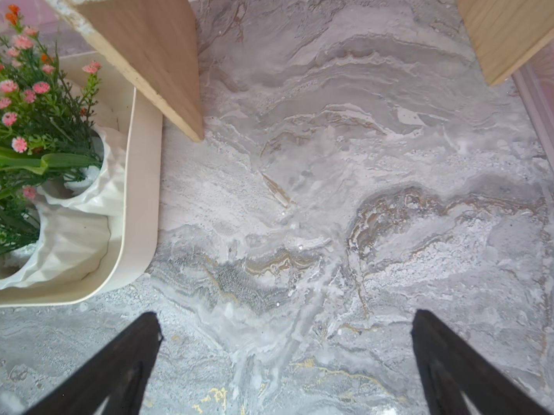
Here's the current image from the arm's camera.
how far from the white pot at [70, 251] are the gripper tips right now
[millimeters] Format: JSON

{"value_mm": 283}

